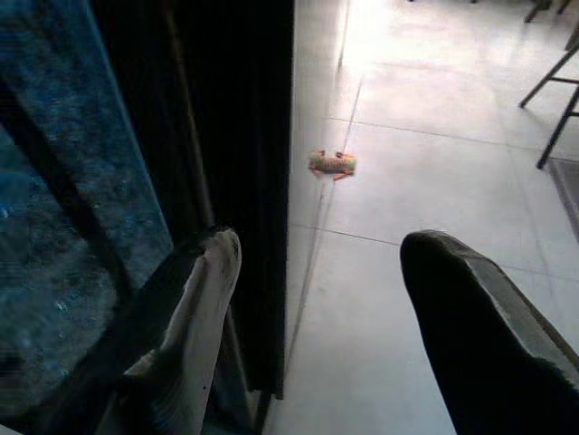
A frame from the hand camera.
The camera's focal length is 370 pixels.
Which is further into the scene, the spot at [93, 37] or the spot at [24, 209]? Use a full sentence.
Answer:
Given the spot at [93, 37] and the spot at [24, 209], the farther one from the lens is the spot at [24, 209].
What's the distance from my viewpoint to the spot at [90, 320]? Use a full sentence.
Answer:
The distance from the camera to the spot at [90, 320] is 9.4in.
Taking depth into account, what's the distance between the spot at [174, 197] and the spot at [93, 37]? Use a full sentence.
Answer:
The distance from the spot at [174, 197] to the spot at [93, 37] is 3.4in.
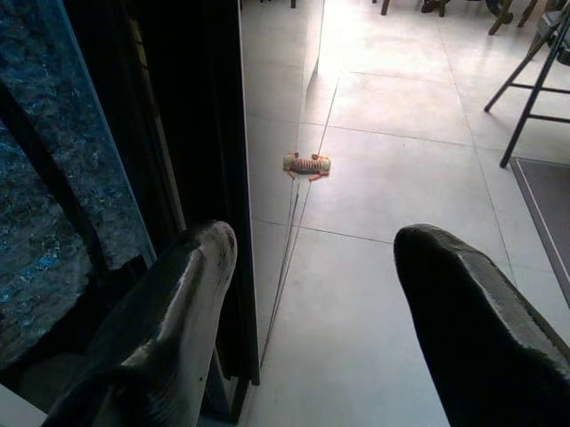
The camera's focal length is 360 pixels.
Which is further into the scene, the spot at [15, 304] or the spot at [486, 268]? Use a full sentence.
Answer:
Given the spot at [15, 304] and the spot at [486, 268], the farther one from the lens is the spot at [15, 304].
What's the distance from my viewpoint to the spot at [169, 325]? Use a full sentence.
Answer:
The distance from the camera to the spot at [169, 325] is 2.4in.
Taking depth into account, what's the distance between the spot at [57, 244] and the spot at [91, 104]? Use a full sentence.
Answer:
The distance from the spot at [57, 244] to the spot at [91, 104] is 4.0in.
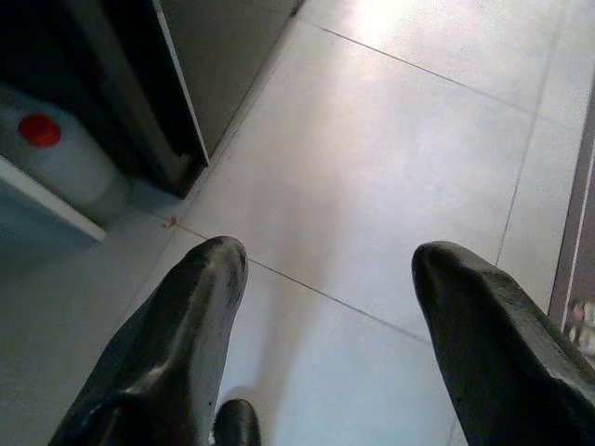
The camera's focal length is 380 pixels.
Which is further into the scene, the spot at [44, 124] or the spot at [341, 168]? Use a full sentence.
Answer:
Given the spot at [44, 124] and the spot at [341, 168], the farther one from the lens is the spot at [341, 168].
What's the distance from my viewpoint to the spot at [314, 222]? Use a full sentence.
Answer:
The distance from the camera to the spot at [314, 222] is 30.2in.
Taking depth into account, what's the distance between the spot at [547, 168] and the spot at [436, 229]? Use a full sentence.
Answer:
The distance from the spot at [547, 168] to the spot at [436, 229] is 12.3in.
